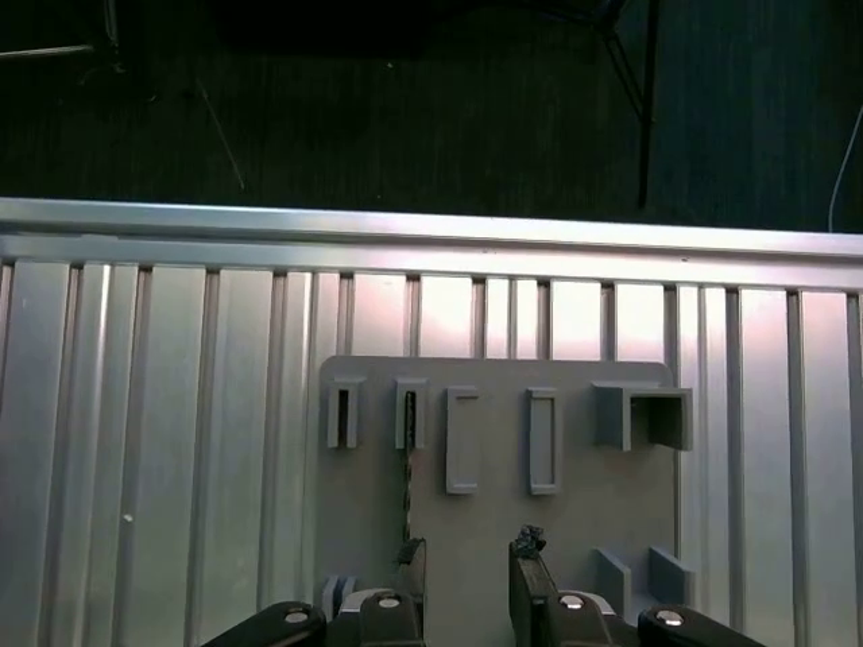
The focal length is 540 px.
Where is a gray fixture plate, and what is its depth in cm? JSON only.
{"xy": [600, 495], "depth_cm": 31.1}
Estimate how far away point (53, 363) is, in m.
0.30
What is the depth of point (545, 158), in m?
1.15
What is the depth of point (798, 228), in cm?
117.6
